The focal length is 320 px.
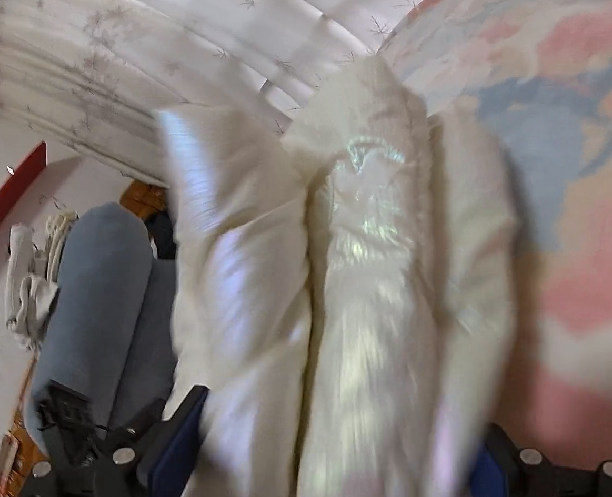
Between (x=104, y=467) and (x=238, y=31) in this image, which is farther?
(x=238, y=31)

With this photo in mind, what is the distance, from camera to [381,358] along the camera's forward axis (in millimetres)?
81

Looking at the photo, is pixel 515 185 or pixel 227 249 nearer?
pixel 227 249

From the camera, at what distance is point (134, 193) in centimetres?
138.5

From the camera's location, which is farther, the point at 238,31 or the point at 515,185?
the point at 238,31

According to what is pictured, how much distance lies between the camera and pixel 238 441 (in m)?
0.080

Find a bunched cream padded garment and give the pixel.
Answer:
[352,282]

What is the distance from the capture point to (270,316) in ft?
0.331

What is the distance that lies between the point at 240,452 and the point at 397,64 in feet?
1.686

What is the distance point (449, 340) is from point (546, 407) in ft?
0.163

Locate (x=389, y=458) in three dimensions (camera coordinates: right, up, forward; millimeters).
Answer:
(21, -54, 69)

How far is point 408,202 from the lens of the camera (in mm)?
104

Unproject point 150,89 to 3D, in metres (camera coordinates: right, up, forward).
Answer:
(-0.553, 0.593, 0.965)

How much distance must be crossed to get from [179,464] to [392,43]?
702 millimetres

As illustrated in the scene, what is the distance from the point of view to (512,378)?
98 mm

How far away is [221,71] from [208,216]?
1096mm

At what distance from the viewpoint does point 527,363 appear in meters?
0.096

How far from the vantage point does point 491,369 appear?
3.08 inches
